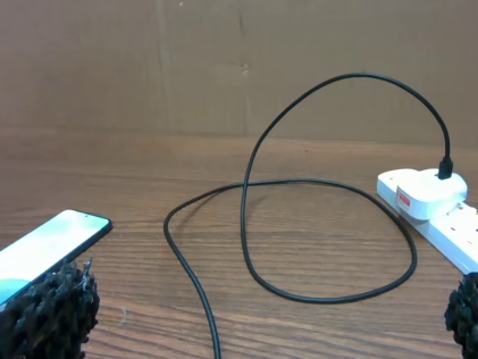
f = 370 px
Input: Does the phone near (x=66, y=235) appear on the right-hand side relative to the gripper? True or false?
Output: False
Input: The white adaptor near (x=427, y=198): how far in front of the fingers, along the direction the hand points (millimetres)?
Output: 248 millimeters
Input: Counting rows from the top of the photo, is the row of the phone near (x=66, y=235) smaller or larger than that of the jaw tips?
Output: Smaller
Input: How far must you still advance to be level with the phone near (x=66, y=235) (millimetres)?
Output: 252 millimeters
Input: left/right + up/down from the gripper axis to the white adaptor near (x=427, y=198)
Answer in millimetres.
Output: 145 millimeters right, then 122 millimeters down
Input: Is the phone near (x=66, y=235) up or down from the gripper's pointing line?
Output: Down
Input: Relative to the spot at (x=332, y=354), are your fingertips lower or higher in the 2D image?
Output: Higher
